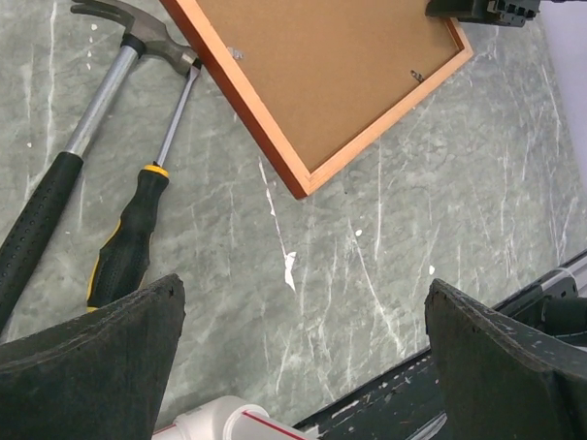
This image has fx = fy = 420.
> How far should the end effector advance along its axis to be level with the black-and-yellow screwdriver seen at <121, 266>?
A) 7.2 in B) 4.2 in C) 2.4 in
C)
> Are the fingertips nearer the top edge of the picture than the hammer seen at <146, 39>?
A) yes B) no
B)
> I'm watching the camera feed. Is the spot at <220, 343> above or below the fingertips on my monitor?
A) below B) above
A)
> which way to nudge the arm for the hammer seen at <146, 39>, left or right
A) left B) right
A)
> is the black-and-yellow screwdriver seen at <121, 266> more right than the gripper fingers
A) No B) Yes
A)
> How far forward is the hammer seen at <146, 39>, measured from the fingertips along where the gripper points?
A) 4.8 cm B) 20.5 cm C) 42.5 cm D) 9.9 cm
B)
